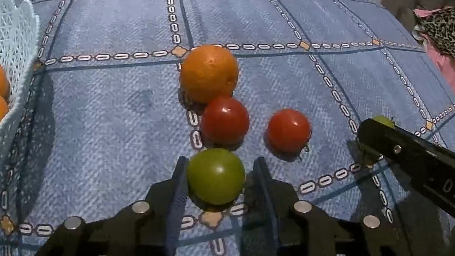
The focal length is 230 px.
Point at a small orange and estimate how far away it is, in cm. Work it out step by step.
Pixel: (210, 69)
Endpoints: (180, 74), (238, 74)
Size in the image = 238 - 180 = 58 px
True size ~ 3.7 cm
Depth = focal length * true size / size in the image = 230 * 3.7 / 58 = 14.7 cm
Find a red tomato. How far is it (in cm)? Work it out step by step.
Pixel: (225, 118)
Endpoints: (201, 118), (249, 123)
Size in the image = sqrt((249 - 201)**2 + (123 - 118)**2) = 48 px
True size ~ 2.7 cm
Depth = focal length * true size / size in the image = 230 * 2.7 / 48 = 12.9 cm
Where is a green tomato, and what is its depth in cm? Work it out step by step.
Pixel: (215, 172)
Endpoints: (216, 148), (216, 205)
Size in the image = 205 - 148 = 57 px
True size ~ 2.9 cm
Depth = focal length * true size / size in the image = 230 * 2.9 / 57 = 11.7 cm
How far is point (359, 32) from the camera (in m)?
0.26
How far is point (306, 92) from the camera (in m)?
0.18
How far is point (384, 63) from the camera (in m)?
0.23
